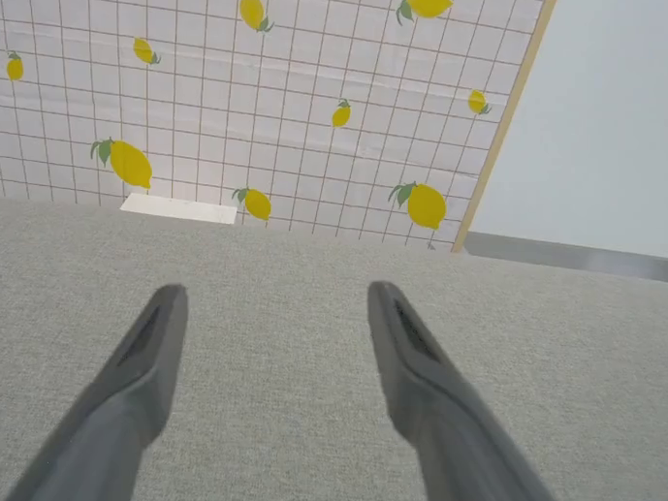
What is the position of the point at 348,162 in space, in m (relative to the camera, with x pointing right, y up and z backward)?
(0.024, 0.166, -0.910)

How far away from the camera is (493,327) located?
1.165 feet

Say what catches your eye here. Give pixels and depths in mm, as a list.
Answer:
- lemon-print wall [182,78]: 800 mm

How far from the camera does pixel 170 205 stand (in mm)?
883

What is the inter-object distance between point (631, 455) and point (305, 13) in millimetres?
734

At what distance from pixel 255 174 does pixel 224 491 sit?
75.4 centimetres

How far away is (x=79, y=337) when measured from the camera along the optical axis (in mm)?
256

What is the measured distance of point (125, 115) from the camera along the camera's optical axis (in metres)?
0.820

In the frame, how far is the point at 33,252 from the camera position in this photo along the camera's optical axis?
32.4 centimetres

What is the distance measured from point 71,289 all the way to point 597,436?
0.328m

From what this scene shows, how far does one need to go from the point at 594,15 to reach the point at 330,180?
23.86 inches

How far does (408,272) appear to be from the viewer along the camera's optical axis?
16.04 inches

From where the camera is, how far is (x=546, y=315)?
15.30 inches

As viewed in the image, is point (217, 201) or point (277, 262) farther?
point (217, 201)

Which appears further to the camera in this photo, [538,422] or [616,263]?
[616,263]

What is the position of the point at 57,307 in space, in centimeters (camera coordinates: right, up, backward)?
(-17.3, -3.6, -27.4)

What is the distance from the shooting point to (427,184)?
0.948 meters

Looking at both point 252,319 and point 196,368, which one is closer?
point 196,368
